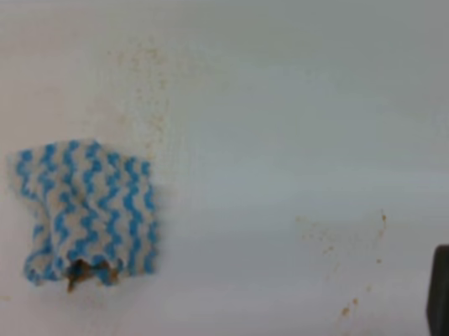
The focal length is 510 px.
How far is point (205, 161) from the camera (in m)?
0.358
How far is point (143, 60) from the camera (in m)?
0.451
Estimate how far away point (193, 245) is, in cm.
30.4
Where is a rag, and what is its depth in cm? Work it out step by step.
Pixel: (86, 210)
Opposite edges: (35, 220), (155, 204)
Span in pixels = √((155 - 35)² + (220 - 204)²) = 121 px
Actual span ≈ 7.1 cm
Distance from the camera = focal length · actual span / span in pixels = 510 · 7.1 / 121 = 29.9 cm
